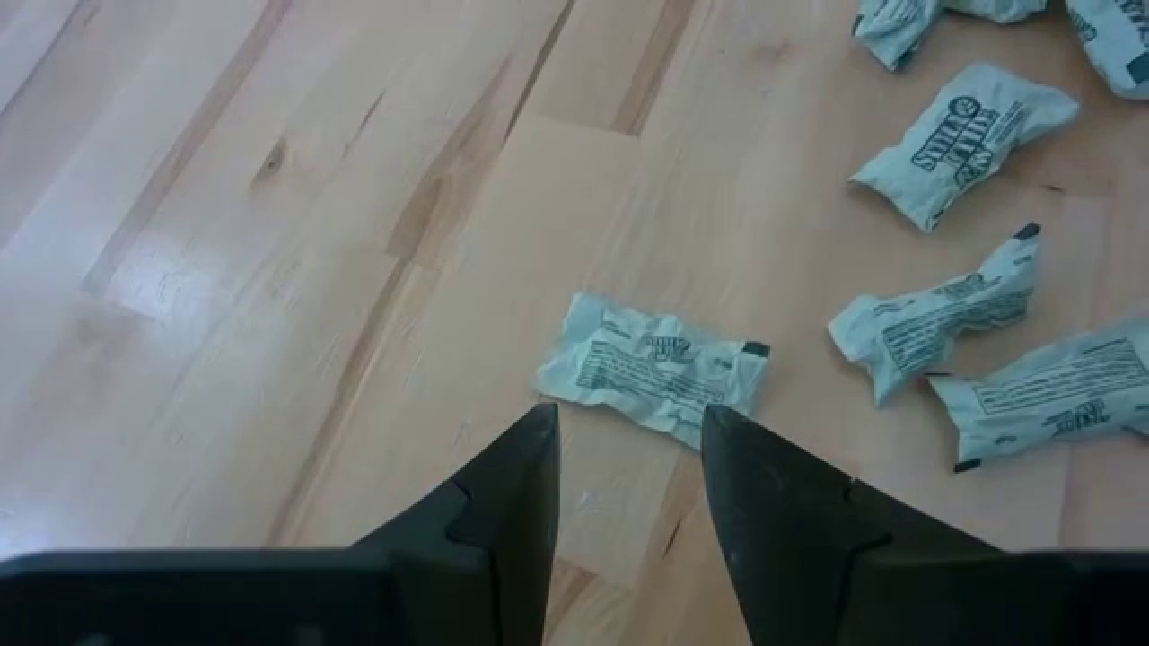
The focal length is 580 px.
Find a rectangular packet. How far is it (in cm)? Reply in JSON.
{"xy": [636, 361], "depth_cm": 16.0}
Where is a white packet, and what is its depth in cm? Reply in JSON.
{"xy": [894, 332], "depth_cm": 14.2}
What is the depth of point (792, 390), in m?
0.153
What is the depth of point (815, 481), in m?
0.074
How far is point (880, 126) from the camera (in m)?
0.175
